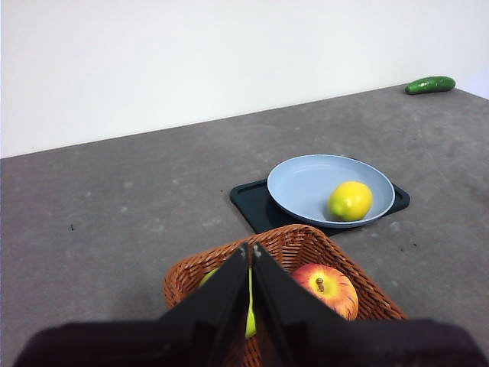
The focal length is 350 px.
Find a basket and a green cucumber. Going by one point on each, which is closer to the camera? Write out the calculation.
Basket: at (297, 243), depth: about 43.3 cm
Green cucumber: at (429, 85), depth: about 99.2 cm
Depths: 43.3 < 99.2
Closer to the camera: basket
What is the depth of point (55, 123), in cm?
70.5
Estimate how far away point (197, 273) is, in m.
0.385
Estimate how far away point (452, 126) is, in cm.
82.5
